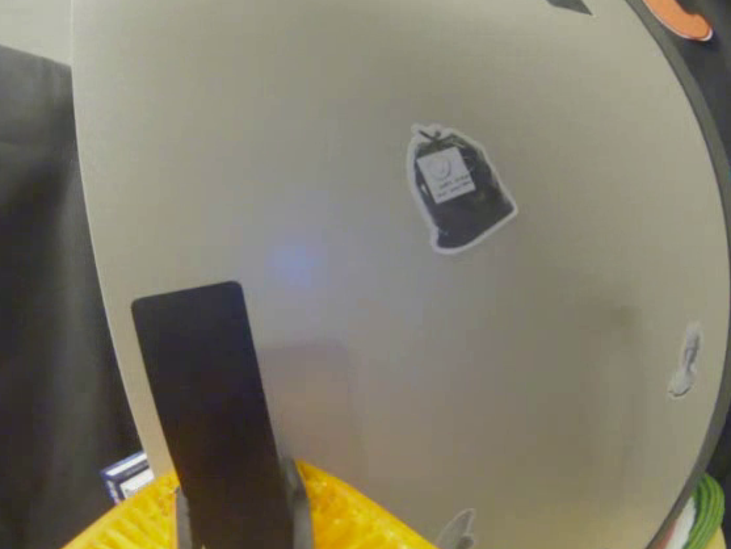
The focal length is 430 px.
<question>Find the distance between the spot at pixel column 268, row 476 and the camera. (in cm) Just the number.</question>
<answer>10.9</answer>
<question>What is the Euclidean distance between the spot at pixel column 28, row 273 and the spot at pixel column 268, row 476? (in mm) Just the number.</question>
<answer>703</answer>
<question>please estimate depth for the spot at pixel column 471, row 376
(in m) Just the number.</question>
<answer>0.168</answer>
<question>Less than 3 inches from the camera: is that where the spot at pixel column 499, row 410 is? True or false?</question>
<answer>False</answer>
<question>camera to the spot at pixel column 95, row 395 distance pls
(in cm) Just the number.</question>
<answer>64.5</answer>
